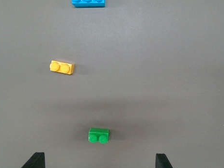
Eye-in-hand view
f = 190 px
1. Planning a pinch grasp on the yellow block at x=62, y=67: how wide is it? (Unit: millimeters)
Just about 35 mm.
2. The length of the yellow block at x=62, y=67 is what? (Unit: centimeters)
I'd put the yellow block at x=62, y=67 at 7.1 cm.
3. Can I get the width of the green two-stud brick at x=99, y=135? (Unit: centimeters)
I'd say 4.4 cm.
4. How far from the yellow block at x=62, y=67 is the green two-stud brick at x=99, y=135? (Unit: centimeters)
They're about 24.0 cm apart.
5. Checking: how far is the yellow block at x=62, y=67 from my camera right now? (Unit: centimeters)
Roughly 55.6 cm.
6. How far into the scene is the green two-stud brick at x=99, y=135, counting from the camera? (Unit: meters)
The depth is 0.593 m.
